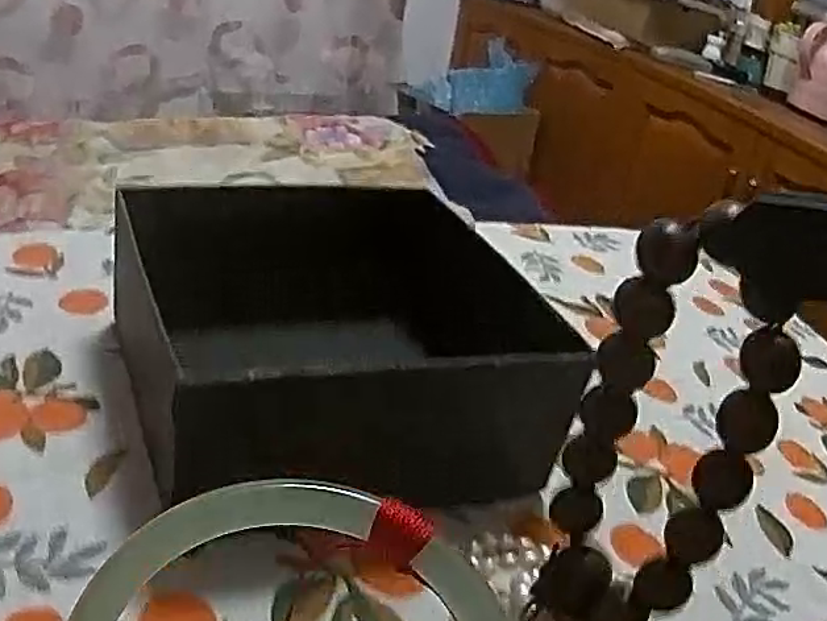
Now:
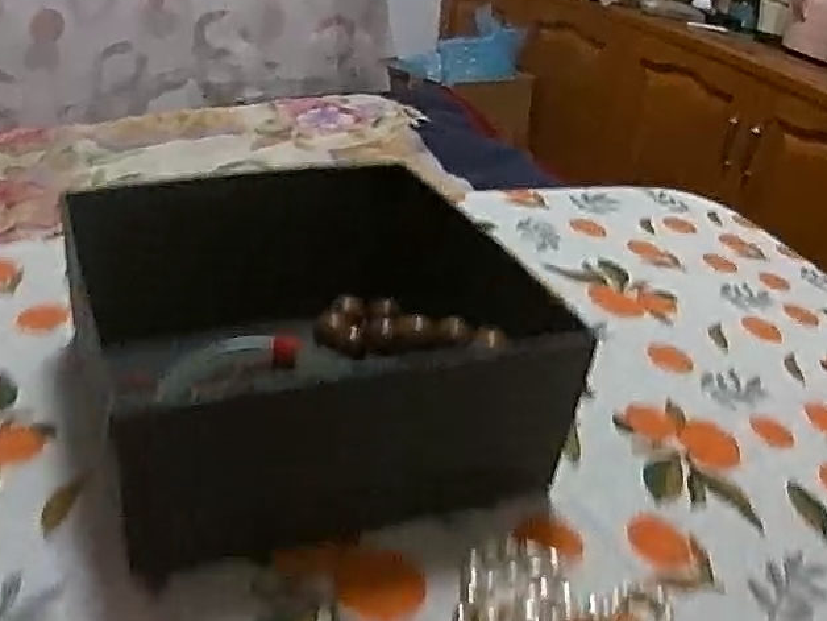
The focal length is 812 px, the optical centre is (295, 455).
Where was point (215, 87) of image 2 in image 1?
[224, 96]
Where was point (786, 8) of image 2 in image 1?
[794, 65]
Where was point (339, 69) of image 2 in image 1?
[348, 88]
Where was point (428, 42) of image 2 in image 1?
[439, 70]
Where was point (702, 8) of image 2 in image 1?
[711, 59]
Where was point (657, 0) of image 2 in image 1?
[668, 48]
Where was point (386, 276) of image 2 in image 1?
[401, 291]
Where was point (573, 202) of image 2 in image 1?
[575, 239]
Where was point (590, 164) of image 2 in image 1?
[586, 202]
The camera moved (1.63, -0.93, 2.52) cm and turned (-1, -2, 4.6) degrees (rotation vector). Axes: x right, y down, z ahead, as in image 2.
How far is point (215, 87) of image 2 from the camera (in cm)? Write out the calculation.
In image 1: (224, 96)
Lens distortion: too large to triangulate
Depth ~ 203.1 cm
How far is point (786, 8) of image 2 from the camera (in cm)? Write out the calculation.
In image 1: (794, 65)
Lens distortion: too large to triangulate
Depth ~ 136.1 cm
